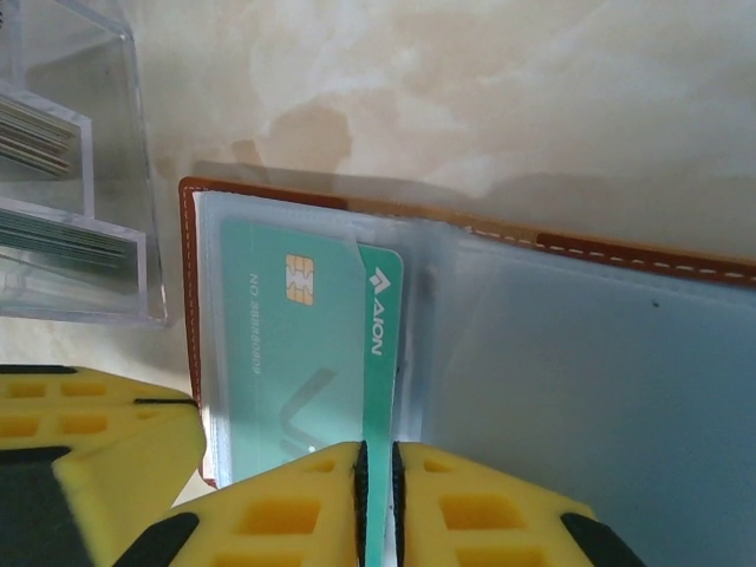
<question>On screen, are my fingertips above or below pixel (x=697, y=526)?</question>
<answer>Above.</answer>
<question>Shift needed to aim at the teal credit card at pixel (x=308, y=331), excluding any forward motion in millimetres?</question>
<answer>16 mm to the left and 17 mm up.</answer>
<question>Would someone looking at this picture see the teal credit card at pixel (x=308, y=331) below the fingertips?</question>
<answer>No.</answer>
